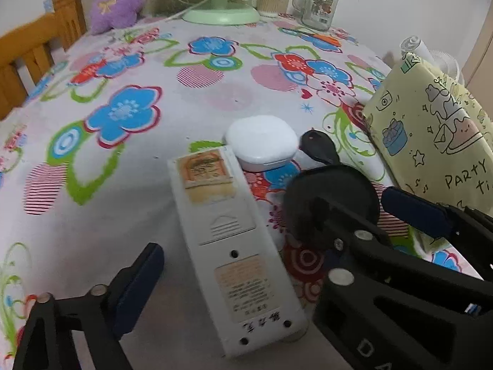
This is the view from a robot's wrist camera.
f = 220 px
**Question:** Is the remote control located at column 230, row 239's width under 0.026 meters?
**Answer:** No

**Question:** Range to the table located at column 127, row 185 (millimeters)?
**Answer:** 140

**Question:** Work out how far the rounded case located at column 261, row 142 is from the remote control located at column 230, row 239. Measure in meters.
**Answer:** 0.073

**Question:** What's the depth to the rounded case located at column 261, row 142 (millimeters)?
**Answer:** 150

